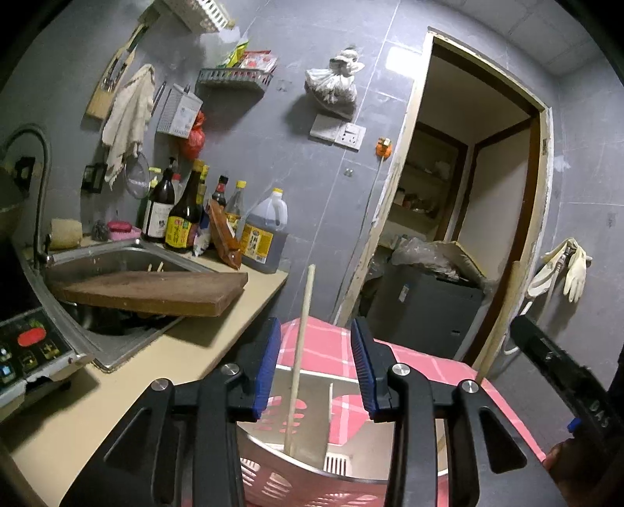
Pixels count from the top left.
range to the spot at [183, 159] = 718 millimetres
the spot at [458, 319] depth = 1169 millimetres
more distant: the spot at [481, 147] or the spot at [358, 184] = The spot at [481, 147]
